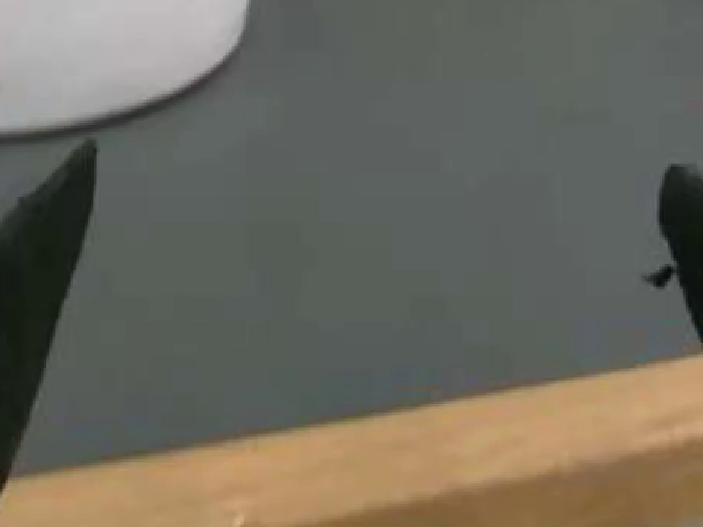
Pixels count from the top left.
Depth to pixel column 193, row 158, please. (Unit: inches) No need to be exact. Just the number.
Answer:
10
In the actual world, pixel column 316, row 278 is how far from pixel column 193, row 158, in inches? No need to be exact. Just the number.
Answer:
3
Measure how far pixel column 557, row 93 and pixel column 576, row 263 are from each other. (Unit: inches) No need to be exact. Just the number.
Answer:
4
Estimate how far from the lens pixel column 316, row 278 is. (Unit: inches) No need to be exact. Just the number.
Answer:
9
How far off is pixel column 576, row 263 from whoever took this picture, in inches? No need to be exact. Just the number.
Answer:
9
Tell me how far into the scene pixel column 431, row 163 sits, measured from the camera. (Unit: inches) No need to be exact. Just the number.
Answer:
11
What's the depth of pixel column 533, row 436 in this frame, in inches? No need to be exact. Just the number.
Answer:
7
